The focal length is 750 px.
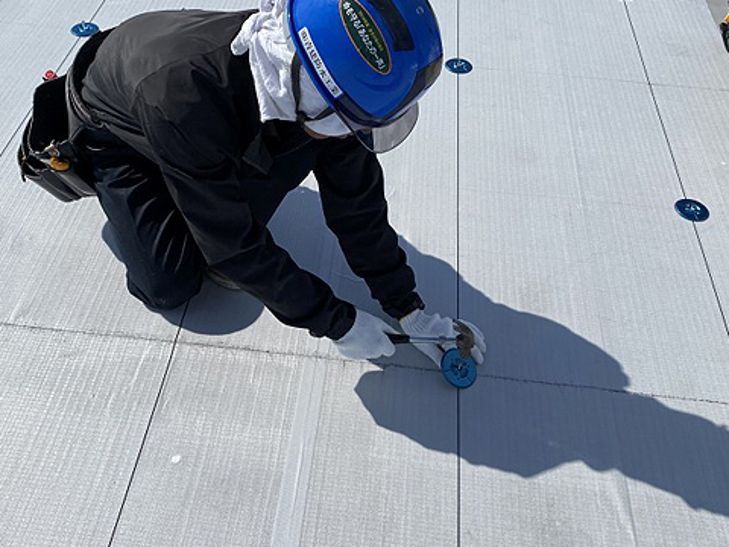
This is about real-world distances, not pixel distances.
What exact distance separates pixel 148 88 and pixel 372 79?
49 cm

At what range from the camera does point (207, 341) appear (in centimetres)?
208

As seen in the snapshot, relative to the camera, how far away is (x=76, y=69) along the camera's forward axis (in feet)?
6.35

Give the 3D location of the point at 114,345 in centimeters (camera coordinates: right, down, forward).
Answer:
(-69, 20, 204)

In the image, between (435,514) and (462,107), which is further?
(462,107)

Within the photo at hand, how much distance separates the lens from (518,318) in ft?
7.19

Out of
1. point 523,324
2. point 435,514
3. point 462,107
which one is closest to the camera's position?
point 435,514

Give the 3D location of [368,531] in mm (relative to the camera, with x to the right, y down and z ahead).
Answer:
(8, 598, 1738)

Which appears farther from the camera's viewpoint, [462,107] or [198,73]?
[462,107]

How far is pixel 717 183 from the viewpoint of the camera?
8.72ft

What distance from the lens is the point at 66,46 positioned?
299 cm

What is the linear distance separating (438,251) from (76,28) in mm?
1860

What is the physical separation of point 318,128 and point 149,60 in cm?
42

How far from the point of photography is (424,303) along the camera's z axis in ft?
7.23

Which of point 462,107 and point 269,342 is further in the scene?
point 462,107

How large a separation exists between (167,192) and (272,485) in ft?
2.72

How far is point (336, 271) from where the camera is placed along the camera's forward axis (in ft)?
7.47

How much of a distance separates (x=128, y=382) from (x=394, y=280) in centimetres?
76

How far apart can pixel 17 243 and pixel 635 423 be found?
186 cm

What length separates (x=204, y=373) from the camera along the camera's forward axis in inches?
78.7

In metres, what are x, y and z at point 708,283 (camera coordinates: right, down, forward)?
(1.05, 0.03, 2.32)

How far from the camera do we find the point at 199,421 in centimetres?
190

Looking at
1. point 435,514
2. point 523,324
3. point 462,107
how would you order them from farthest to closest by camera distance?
point 462,107 → point 523,324 → point 435,514
